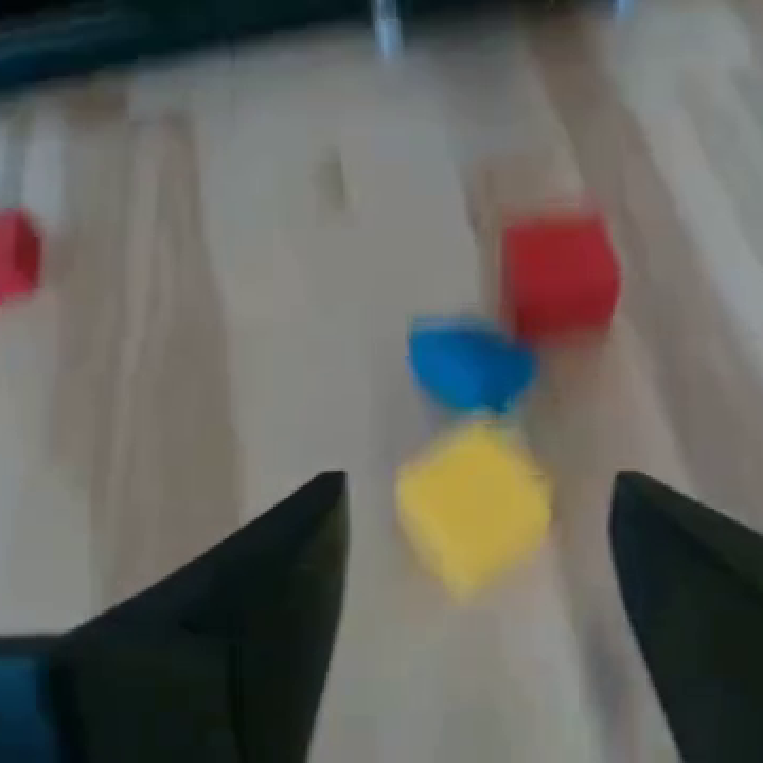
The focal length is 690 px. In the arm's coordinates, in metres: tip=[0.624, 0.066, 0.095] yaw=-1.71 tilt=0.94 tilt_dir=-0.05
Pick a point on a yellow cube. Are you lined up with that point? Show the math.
Yellow cube: pixel (471, 505)
Spot straight below the gripper: (497, 633)
Error right in the image ≈ -0.004 m
Error up in the image ≈ 0.024 m
Image right, in the arm's axes = (cos(yaw), sin(yaw)) = (cos(-1.71), sin(-1.71)) = (-0.139, -0.990)
Image up, in the arm's axes = (-sin(yaw), cos(yaw)) = (0.990, -0.139)
Move = error right × image right + error up × image up = -0.004 × (-0.139, -0.990) + 0.024 × (0.990, -0.139) = (0.024, 0.001) m
Goal = tip + move = (0.624, 0.066) + (0.024, 0.001) = (0.648, 0.067) m
Length of the move = √(0.024² + 0.001²) = 0.024 m
Lined up (within 0.02 m)? 0.024 ≥ 0.02, so no
